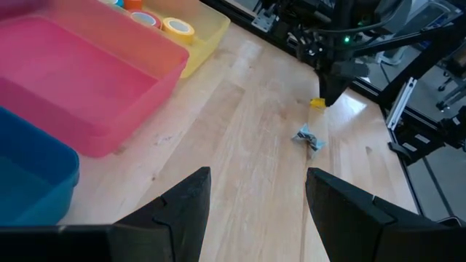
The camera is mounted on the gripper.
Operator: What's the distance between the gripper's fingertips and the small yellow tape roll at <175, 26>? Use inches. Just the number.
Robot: 17.2
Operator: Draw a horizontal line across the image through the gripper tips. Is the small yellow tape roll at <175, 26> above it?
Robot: yes
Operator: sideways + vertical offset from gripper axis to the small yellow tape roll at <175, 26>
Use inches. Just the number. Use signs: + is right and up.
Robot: -5.0, 3.8
